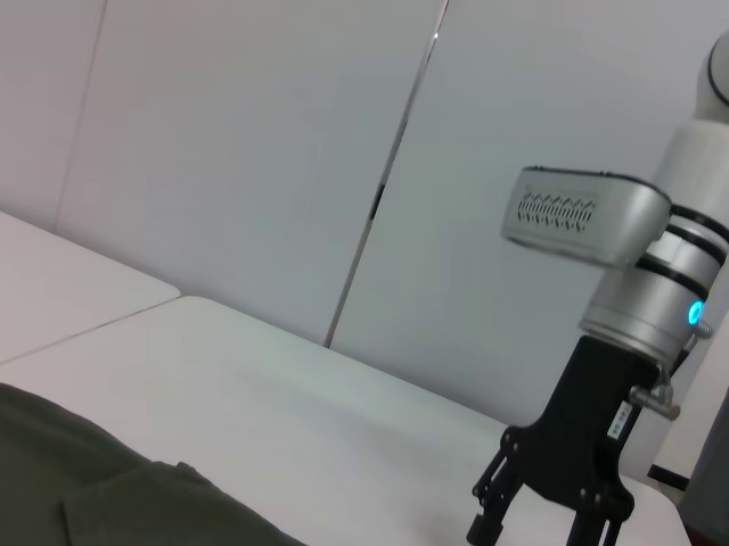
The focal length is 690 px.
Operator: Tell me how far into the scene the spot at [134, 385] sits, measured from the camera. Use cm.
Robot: roughly 57.1 cm
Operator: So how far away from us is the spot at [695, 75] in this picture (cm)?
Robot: roughly 65.8 cm
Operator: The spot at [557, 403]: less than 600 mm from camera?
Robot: yes
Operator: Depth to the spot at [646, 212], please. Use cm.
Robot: roughly 36.6 cm
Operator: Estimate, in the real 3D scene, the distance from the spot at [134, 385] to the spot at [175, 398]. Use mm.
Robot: roughly 35 mm
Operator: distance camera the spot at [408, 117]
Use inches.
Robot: roughly 28.7 in
